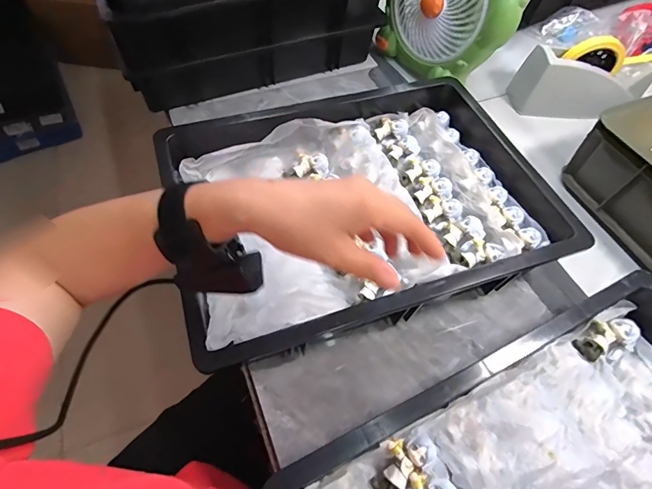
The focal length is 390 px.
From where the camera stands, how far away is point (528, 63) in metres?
0.68

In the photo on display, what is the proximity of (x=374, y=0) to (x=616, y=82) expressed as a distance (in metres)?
0.43

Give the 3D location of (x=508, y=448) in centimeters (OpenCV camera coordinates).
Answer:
(17.1, 19.1, 40.4)

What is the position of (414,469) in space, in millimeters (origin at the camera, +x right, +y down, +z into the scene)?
(76, 196, 371)

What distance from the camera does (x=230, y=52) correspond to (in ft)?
2.05

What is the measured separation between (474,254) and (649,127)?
1.200ft

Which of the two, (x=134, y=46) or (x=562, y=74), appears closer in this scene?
(x=134, y=46)

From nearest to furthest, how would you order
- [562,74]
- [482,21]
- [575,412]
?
[575,412], [482,21], [562,74]

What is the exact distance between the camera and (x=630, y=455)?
41.5cm

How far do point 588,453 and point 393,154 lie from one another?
1.302 feet

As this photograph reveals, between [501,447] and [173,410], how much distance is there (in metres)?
0.43

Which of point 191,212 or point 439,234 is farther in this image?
point 439,234

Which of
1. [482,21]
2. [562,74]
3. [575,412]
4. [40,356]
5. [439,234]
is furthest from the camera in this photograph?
[562,74]

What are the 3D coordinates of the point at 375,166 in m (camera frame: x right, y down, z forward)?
(0.066, -0.109, 0.541)

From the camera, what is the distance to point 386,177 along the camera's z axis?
1.735ft

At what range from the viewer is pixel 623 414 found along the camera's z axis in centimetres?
43.5

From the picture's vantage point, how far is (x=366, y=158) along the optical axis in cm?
54.7

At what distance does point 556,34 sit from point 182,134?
0.81m

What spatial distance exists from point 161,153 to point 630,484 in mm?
610

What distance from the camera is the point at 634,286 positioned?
1.433 ft

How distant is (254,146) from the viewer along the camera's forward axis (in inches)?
21.45

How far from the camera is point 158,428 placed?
0.56 meters

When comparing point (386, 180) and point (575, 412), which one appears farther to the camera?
point (386, 180)
